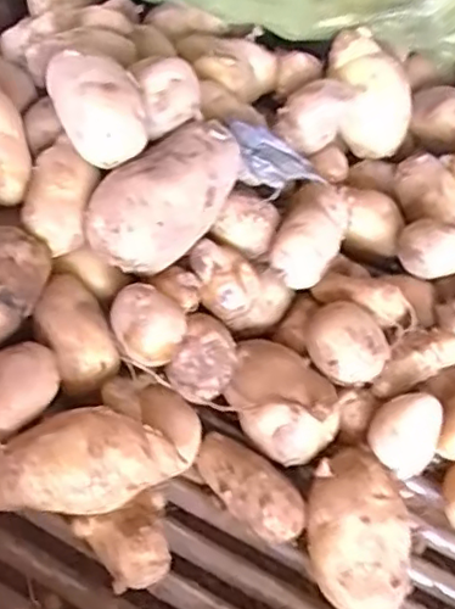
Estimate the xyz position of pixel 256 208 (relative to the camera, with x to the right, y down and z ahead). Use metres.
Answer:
(0.022, -0.073, 0.556)

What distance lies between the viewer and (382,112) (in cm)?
66.8

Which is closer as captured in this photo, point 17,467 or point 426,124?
point 17,467

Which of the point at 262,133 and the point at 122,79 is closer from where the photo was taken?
the point at 122,79

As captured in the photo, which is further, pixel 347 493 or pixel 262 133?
pixel 262 133

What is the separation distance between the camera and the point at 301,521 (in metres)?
0.49

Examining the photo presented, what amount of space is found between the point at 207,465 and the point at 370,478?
110mm

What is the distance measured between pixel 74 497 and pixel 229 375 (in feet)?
0.51

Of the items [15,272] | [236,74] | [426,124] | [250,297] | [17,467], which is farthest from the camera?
[426,124]

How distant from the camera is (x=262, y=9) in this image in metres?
0.64

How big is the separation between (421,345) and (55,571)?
30.2 centimetres

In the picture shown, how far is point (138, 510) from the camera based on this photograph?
47.3 cm

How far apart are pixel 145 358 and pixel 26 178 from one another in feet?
0.52

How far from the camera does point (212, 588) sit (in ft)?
1.63

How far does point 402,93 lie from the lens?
0.66 m

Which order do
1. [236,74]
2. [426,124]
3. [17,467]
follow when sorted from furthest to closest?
[426,124] → [236,74] → [17,467]

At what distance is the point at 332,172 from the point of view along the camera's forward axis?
0.67m

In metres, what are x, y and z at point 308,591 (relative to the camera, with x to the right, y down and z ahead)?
(0.054, 0.193, 0.501)

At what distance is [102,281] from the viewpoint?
52.5 cm

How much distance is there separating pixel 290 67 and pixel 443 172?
0.556 ft

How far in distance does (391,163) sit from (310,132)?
96 mm

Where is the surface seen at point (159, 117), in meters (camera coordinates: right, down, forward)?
(-0.049, -0.135, 0.517)

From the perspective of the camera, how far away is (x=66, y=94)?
1.588ft
